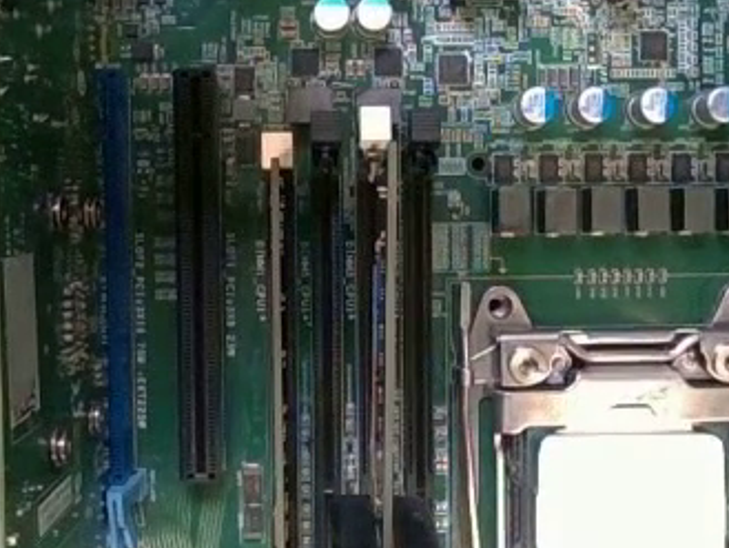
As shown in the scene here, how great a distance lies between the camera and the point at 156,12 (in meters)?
0.193

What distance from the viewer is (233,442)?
0.651ft

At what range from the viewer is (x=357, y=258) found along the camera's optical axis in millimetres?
195

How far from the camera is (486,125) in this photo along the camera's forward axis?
0.652ft

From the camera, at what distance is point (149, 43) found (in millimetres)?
193

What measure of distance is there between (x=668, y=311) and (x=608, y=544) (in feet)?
0.177

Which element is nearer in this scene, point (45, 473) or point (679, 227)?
point (45, 473)

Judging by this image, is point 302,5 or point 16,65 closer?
point 16,65

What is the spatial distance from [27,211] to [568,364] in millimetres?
121

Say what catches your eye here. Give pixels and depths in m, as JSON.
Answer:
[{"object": "CPU socket", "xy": [630, 467], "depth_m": 0.199}]

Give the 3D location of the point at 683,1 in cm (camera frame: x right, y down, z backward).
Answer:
(7.3, -6.2, -20.1)

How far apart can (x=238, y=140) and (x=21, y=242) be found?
0.071 m

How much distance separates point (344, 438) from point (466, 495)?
3.1 centimetres

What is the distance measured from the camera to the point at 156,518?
7.81 inches

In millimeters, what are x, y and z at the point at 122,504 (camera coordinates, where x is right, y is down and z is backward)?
(-52, 50, -185)

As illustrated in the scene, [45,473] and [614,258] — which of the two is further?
[614,258]

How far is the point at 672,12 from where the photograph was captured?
201 mm

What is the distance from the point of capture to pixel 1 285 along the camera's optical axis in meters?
0.126
